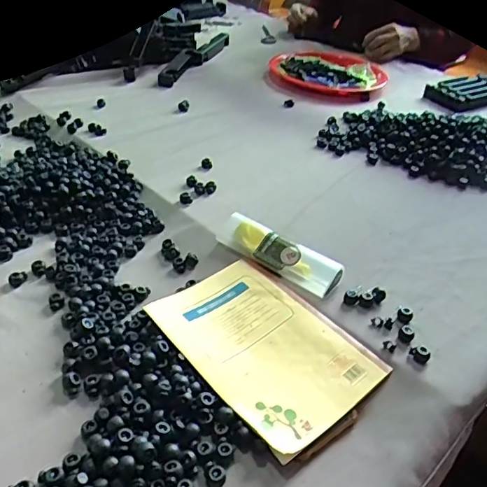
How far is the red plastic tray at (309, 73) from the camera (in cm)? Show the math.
Edges: (268, 67), (387, 82)
Actual size: about 26.7 cm
Size in the image = sqrt((387 - 268)^2 + (82 - 67)^2) = 120 px
Focal length: about 500 px
Distance from the camera = focal length * actual size / size in the image = 500 * 26.7 / 120 = 111.2 cm
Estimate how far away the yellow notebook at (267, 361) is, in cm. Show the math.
Edges: (207, 277), (340, 421)
Actual size: about 19.1 cm
Size in the image = sqrt((340 - 207)^2 + (421 - 277)^2) = 196 px
Distance from the camera = focal length * actual size / size in the image = 500 * 19.1 / 196 = 48.7 cm
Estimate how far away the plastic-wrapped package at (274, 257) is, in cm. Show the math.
Edges: (225, 222), (337, 285)
Actual size: about 14.6 cm
Size in the image = sqrt((337 - 225)^2 + (285 - 222)^2) = 129 px
Distance from the camera = focal length * actual size / size in the image = 500 * 14.6 / 129 = 56.6 cm
